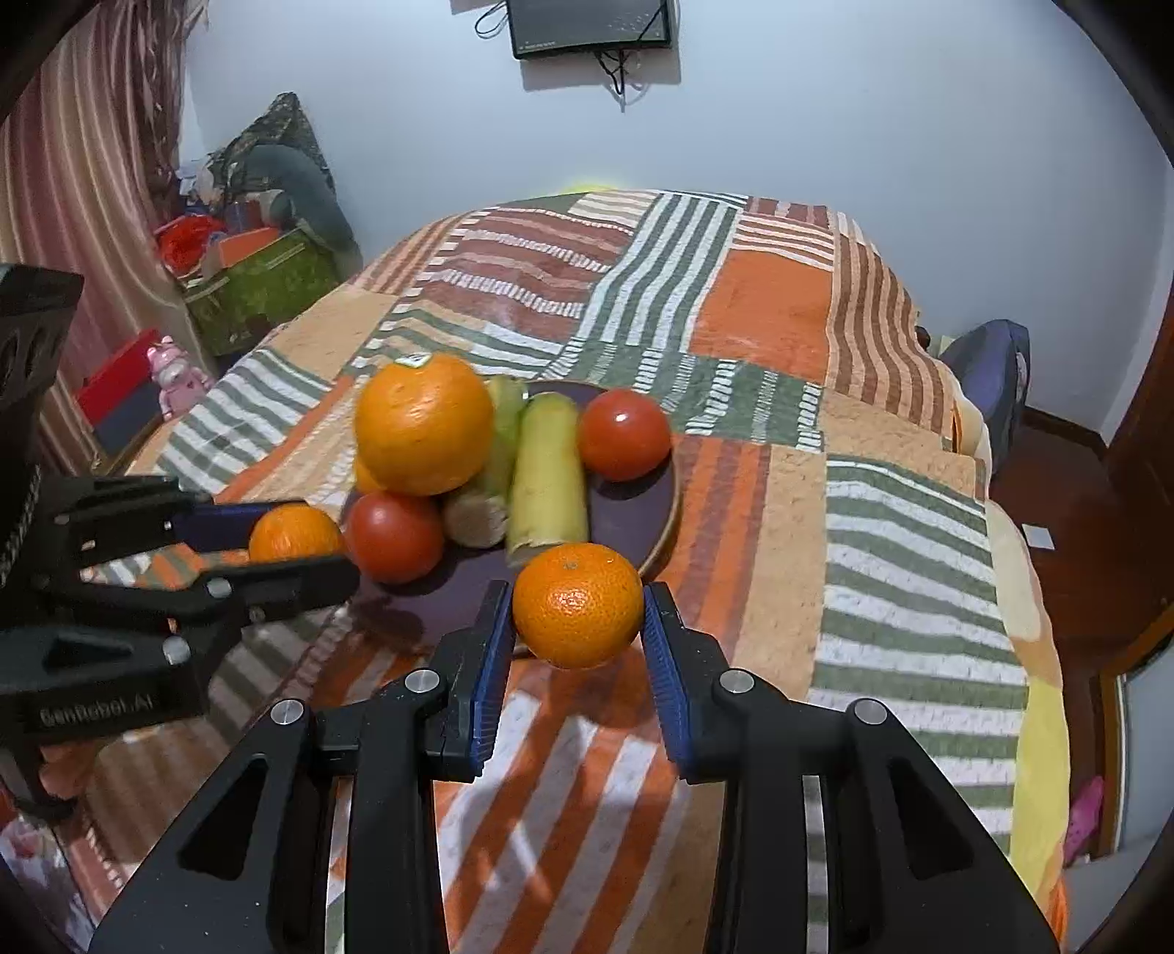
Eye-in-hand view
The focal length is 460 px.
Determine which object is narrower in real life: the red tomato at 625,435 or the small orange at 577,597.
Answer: the small orange
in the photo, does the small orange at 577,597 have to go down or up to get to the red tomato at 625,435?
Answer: up
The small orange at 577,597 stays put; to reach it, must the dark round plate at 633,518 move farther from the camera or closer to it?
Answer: closer
